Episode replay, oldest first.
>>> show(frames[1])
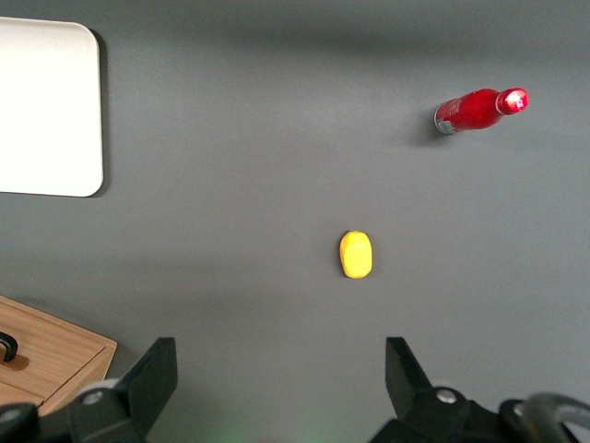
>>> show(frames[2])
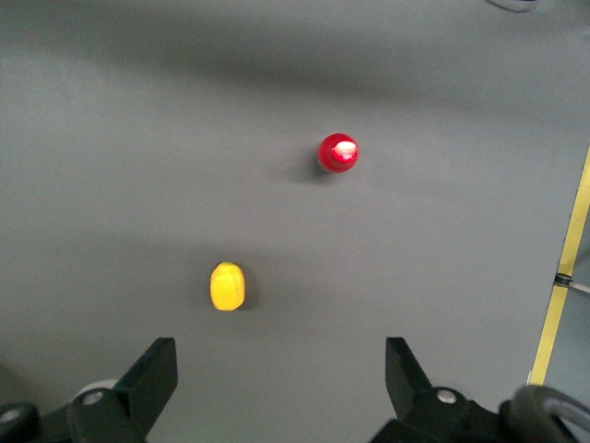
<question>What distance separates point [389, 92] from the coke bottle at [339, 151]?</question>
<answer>approximately 8.4 inches</answer>
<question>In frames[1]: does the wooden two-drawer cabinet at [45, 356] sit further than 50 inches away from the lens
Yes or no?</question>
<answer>no</answer>
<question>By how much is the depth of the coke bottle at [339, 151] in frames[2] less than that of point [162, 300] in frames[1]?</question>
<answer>8.6 inches</answer>
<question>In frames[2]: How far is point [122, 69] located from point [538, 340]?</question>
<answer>approximately 32.3 inches</answer>
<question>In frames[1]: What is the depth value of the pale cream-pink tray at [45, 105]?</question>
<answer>approximately 22.0 inches</answer>
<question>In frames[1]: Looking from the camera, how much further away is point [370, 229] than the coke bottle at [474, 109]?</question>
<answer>approximately 5.8 inches</answer>
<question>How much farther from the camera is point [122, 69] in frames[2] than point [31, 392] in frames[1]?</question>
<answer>3.0 inches</answer>
